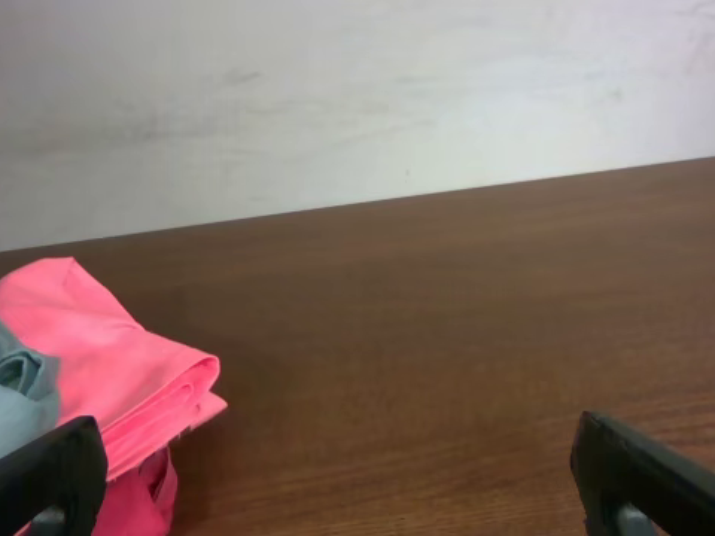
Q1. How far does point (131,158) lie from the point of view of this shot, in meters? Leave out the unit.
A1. 0.568

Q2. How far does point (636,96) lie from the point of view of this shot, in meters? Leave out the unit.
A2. 0.605

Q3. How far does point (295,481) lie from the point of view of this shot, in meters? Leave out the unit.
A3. 0.281

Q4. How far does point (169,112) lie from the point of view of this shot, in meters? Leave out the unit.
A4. 0.548

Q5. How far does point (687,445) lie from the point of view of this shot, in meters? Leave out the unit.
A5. 0.282

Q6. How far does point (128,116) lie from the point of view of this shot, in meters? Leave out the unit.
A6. 0.545

